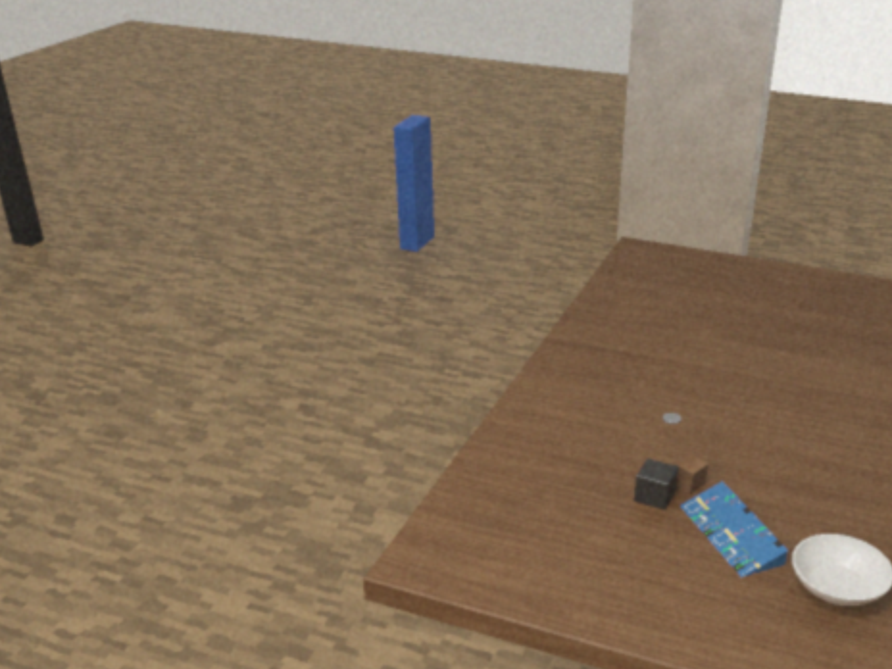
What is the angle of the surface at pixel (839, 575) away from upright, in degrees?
89
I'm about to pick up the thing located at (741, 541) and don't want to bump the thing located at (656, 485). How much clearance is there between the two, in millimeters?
11
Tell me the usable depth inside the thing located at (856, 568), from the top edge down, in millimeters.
22
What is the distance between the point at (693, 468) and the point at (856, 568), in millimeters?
194
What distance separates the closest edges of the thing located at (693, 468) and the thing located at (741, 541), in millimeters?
13
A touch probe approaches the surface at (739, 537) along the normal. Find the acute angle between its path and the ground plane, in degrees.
69
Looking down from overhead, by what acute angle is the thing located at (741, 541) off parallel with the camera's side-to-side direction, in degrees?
71
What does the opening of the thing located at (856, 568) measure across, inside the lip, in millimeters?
86
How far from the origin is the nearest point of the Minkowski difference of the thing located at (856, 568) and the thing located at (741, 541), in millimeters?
12
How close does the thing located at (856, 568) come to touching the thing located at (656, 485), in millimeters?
142
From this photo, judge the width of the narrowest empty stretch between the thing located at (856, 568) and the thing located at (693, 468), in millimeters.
141
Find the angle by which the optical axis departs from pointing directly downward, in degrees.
61
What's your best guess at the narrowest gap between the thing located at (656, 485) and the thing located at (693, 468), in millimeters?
9
